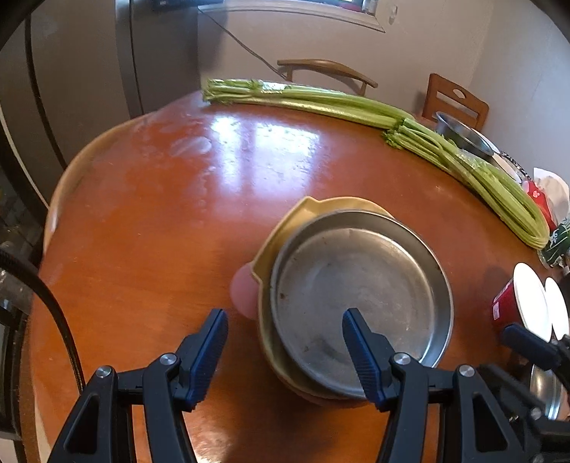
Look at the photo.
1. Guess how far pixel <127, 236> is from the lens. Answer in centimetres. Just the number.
19.8
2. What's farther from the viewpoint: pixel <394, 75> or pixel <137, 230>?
pixel <394, 75>
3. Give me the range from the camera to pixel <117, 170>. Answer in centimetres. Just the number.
25.9
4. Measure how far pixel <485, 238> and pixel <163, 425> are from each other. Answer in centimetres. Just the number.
41.5
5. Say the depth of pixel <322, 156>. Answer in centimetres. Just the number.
31.2
